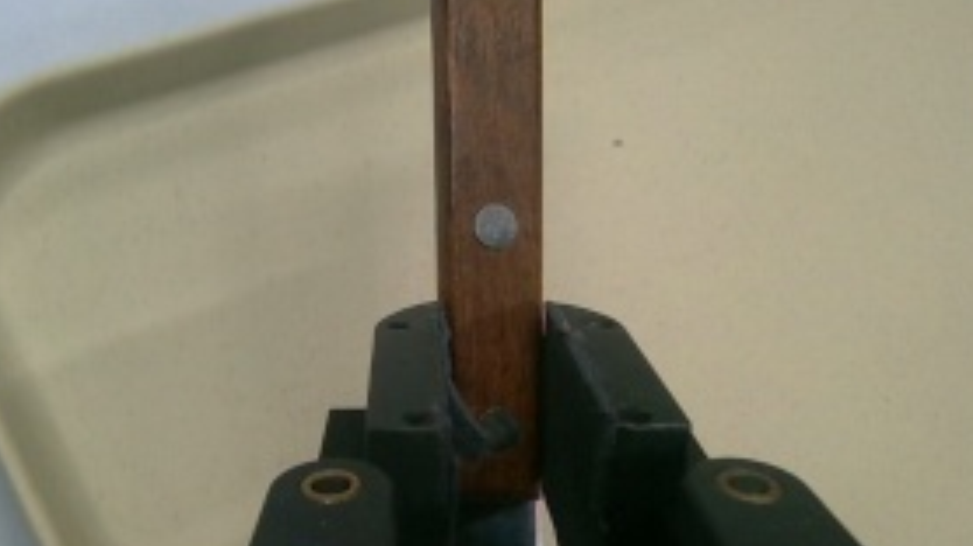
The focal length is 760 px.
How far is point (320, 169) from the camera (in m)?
0.16
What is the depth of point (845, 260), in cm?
18.9
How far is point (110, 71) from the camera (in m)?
0.14
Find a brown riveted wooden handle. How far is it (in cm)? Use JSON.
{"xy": [505, 362], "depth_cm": 10.0}
